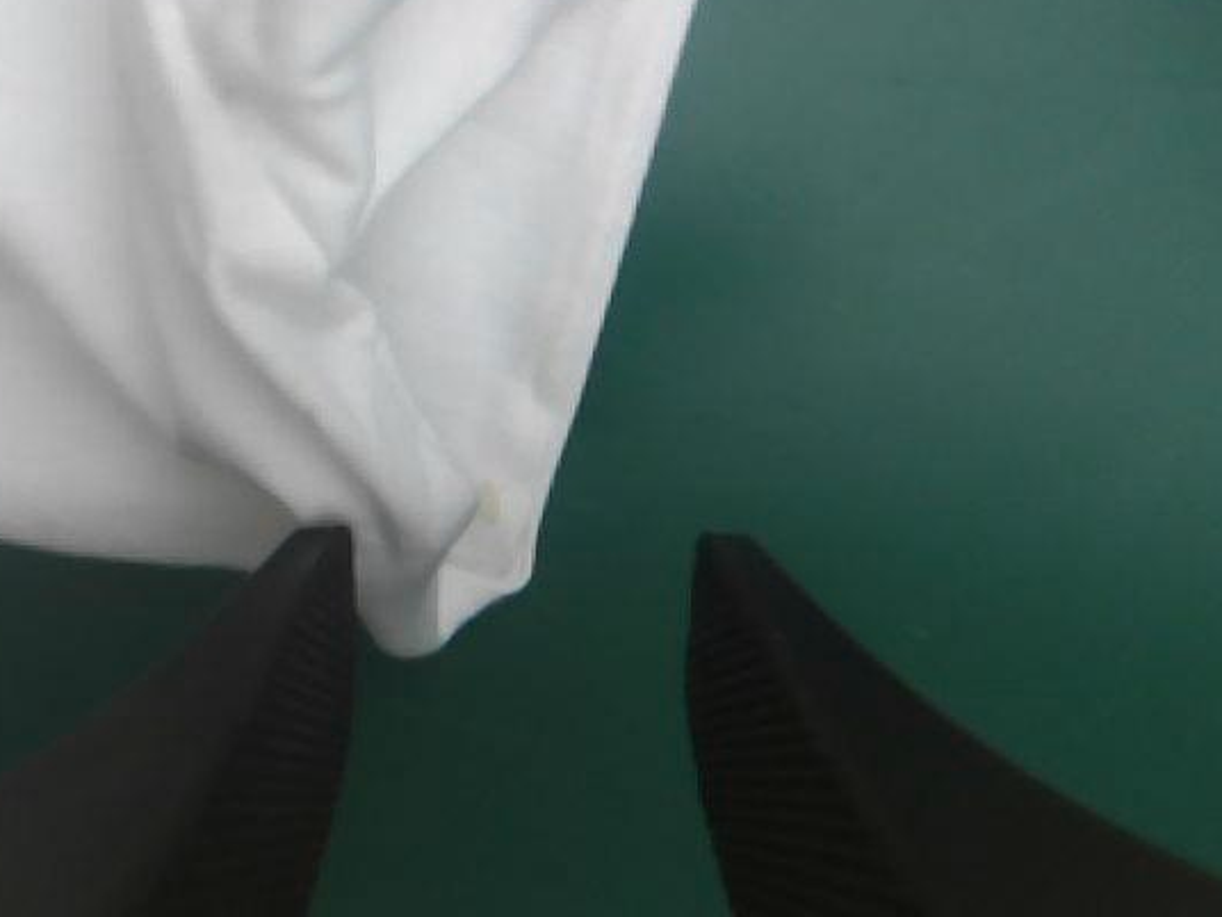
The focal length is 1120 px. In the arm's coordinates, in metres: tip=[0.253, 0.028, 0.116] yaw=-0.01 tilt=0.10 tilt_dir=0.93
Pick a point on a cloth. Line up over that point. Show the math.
Cloth: pixel (217, 147)
Spot straight below the gripper: (509, 505)
Gap right in the picture ≈ -0.032 m
Gap up in the picture ≈ 0.048 m
Picture right, in the arm's axes = (cos(yaw), sin(yaw)) = (cos(-0.01), sin(-0.01)) = (1.000, -0.010)
Picture up, in the arm's axes = (-sin(yaw), cos(yaw)) = (0.010, 1.000)
Move = gap right * picture right + gap up * picture up = -0.032 * (1.000, -0.010) + 0.048 * (0.010, 1.000) = (-0.032, 0.048) m
Target = tip + move = (0.253, 0.028) + (-0.032, 0.048) = (0.221, 0.076) m
Length of the move = sqrt((-0.032)^2 + 0.048^2) = 0.058 m
Lined up before moving (within 0.02 m)? 0.058 >= 0.02, so no
